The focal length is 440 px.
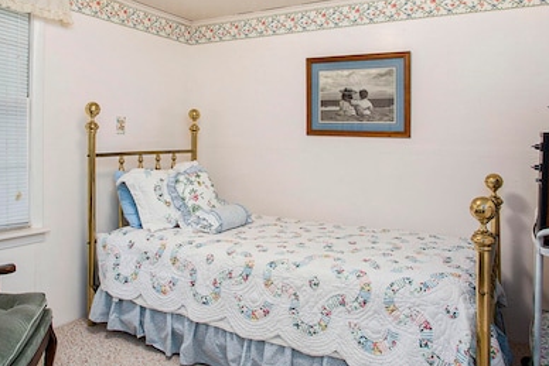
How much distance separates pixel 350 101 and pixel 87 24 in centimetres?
203

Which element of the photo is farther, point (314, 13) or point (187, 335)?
point (314, 13)

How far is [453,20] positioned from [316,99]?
1099 mm

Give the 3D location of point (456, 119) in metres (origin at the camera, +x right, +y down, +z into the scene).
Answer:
(1.23, -0.45, 3.11)

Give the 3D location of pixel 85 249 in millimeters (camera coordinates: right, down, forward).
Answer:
(-1368, 475, 3110)

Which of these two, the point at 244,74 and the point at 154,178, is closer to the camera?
the point at 154,178

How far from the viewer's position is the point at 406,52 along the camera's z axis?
126 inches

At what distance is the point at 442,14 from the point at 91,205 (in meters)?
2.75

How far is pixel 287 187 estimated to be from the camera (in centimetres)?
371

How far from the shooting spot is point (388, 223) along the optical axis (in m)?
3.35

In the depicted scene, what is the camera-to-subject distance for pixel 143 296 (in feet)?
8.96

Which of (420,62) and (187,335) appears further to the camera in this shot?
(420,62)

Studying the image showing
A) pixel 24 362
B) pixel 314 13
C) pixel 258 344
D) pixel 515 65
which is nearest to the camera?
pixel 24 362

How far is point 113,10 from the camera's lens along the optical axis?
3.16 meters

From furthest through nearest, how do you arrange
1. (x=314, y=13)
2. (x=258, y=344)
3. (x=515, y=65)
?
(x=314, y=13)
(x=515, y=65)
(x=258, y=344)

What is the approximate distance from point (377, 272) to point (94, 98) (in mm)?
2248

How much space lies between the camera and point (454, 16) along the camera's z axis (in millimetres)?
3055

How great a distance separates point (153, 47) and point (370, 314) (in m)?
2.71

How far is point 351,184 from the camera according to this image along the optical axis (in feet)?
11.4

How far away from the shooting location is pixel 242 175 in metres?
3.89

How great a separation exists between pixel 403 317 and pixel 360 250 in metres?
0.59

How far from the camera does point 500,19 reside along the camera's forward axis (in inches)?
116

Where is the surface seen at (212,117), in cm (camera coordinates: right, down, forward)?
(-57, -61, 398)
